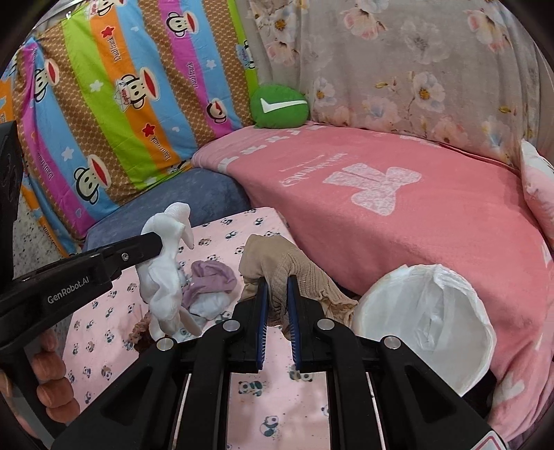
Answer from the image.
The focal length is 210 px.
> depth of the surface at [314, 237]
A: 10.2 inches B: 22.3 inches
B
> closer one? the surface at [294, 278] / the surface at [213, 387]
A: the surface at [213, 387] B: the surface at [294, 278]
A
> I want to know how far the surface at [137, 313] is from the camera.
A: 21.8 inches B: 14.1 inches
B
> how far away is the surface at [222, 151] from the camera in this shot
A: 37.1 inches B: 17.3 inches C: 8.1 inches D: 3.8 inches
A
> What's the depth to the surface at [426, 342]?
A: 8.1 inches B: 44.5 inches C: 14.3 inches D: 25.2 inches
C
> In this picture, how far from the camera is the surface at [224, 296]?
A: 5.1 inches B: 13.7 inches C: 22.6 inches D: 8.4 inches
B
